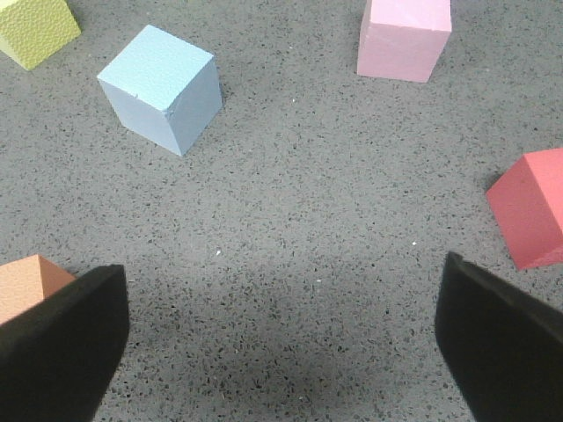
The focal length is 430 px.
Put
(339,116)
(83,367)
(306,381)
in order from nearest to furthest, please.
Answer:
(83,367) < (306,381) < (339,116)

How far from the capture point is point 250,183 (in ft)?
1.10

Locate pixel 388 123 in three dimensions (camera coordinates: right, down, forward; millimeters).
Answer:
(89, -57, 363)

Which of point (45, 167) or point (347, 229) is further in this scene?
point (45, 167)

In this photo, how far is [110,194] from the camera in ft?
1.08

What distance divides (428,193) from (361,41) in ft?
0.47

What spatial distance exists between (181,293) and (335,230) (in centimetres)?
11.8

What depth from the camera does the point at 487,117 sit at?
1.201 feet

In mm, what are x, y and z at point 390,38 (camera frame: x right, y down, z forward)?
(85, -121, 343)

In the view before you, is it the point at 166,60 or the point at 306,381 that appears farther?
the point at 166,60

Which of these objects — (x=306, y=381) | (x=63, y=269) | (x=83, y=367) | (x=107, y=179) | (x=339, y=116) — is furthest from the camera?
(x=339, y=116)

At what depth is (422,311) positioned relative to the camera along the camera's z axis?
29.3 centimetres

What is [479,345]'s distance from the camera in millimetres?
84

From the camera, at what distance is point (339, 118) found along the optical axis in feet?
1.20

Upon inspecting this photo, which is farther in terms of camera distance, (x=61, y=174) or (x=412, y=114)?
(x=412, y=114)

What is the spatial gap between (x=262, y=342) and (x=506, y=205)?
0.20 metres

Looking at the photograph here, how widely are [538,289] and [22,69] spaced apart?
1.480 ft

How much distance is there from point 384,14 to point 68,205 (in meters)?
0.28

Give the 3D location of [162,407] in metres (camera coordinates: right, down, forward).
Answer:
(-0.073, 0.132, 0.266)

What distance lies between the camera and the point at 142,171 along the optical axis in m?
0.34

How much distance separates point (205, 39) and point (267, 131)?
0.12 metres

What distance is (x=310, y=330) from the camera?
0.942 feet

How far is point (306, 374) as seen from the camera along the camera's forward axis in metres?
0.28
